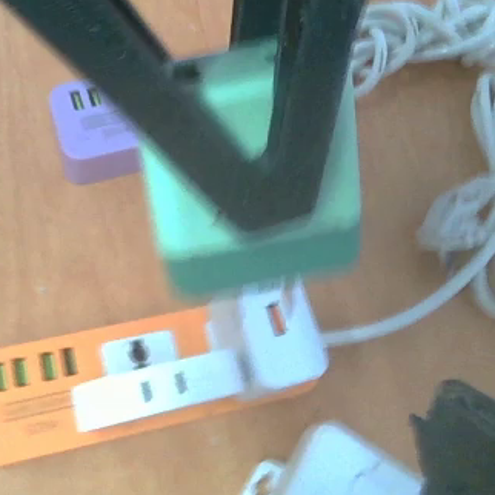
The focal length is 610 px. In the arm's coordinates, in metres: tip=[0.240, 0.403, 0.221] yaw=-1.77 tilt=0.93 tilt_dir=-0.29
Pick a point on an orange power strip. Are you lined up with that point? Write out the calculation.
Orange power strip: at (17, 423)
Spot straight below the gripper: (106, 474)
Gap right in the picture ≈ -0.040 m
Gap up in the picture ≈ 0.017 m
Picture right, in the arm's axes = (cos(yaw), sin(yaw)) = (cos(-1.77), sin(-1.77)) = (-0.198, -0.980)
Picture up, in the arm's axes = (-sin(yaw), cos(yaw)) = (0.980, -0.198)
Move = gap right · picture right + gap up · picture up = -0.040 · (-0.198, -0.980) + 0.017 · (0.980, -0.198) = (0.025, 0.036) m
Goal = tip + move = (0.240, 0.403) + (0.025, 0.036) = (0.265, 0.439) m
Length of the move = √(0.025² + 0.036²) = 0.044 m
Lined up (within 0.02 m)? 0.044 ≥ 0.02, so no
